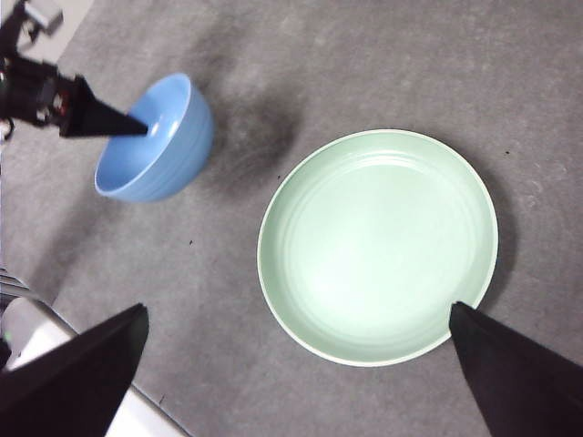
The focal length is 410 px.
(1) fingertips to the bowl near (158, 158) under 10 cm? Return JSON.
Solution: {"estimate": false}
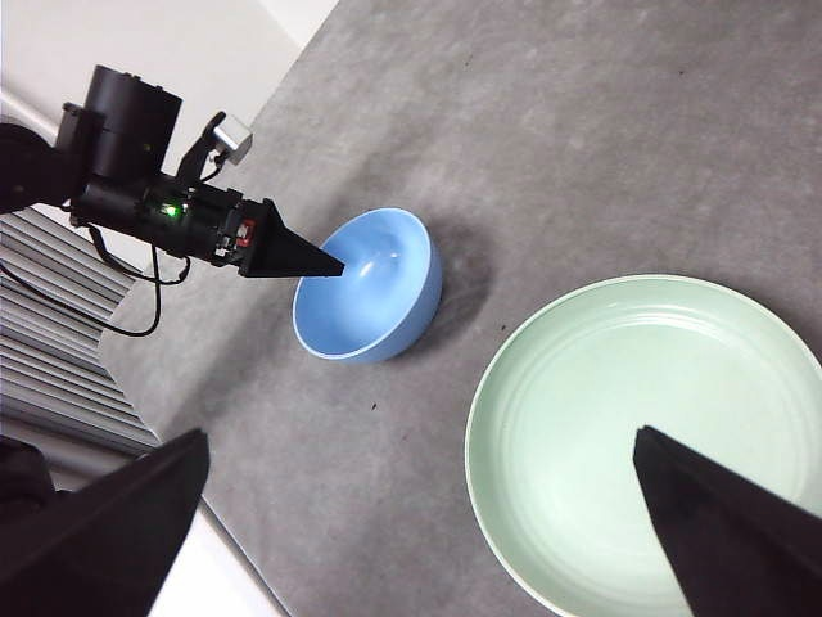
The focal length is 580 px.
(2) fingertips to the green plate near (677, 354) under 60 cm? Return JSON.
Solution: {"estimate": true}
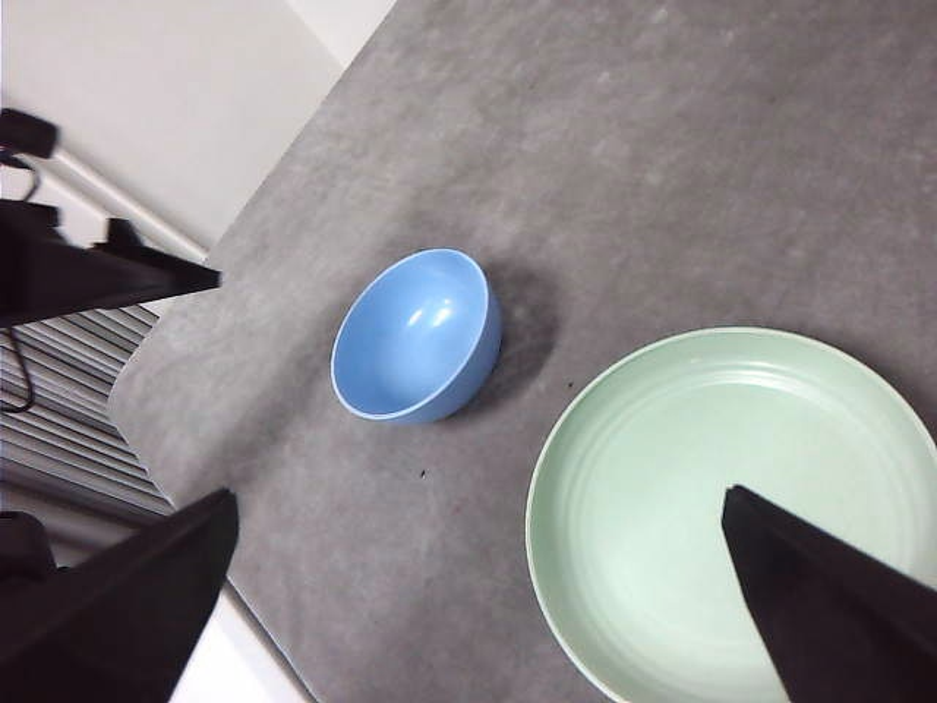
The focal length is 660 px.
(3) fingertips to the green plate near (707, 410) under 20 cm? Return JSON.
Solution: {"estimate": false}
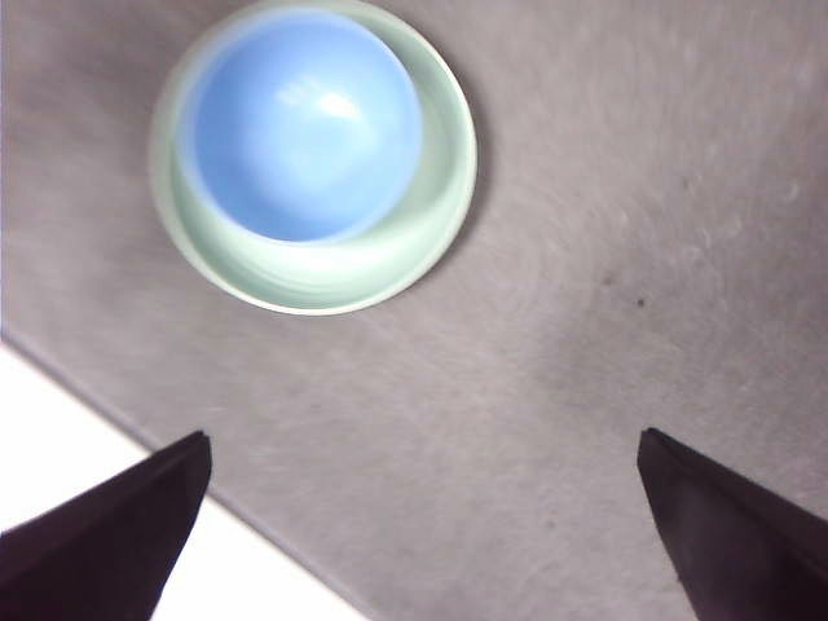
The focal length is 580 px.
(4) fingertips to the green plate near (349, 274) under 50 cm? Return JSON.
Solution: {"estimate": true}
